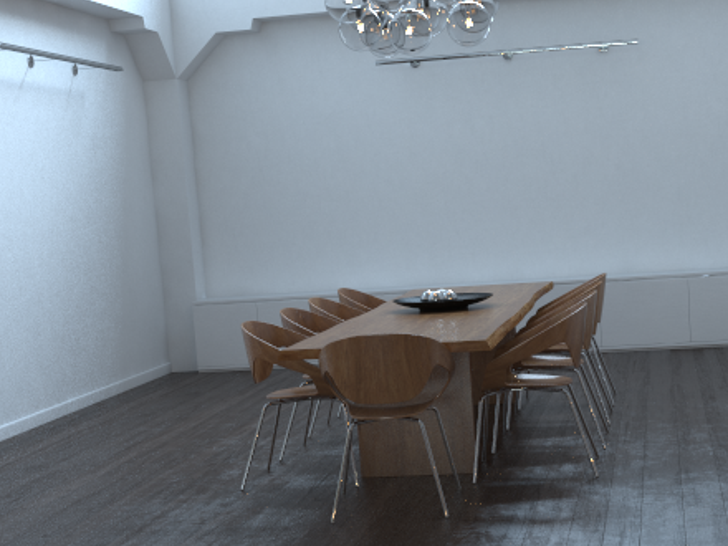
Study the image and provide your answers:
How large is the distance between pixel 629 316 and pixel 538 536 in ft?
21.2

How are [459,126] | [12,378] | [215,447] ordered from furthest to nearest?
[459,126], [12,378], [215,447]

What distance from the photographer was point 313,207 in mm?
13105

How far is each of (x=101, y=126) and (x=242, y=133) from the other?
5.18 ft

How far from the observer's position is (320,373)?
7242mm

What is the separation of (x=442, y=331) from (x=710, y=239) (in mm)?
5892

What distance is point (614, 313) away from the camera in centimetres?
1218

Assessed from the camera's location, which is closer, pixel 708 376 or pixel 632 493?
pixel 632 493

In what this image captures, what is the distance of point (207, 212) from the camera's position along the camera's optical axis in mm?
13292

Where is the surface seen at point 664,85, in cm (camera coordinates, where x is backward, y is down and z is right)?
(-1245, -157, 253)

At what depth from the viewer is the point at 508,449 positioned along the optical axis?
26.3ft

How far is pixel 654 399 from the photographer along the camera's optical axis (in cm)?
942

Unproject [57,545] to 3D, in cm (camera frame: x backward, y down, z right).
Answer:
(-646, 120, -136)

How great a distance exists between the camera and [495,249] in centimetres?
1281

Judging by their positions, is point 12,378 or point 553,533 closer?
point 553,533

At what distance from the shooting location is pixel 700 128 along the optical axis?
12.4m

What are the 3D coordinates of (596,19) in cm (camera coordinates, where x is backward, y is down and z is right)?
(-1252, -213, 196)

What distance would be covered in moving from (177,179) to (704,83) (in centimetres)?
458

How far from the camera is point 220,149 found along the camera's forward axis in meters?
13.2

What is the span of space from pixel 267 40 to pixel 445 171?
1936 millimetres

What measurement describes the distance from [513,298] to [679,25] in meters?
4.42

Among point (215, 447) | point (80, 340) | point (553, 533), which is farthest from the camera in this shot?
point (80, 340)

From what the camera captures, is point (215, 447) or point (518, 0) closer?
point (215, 447)
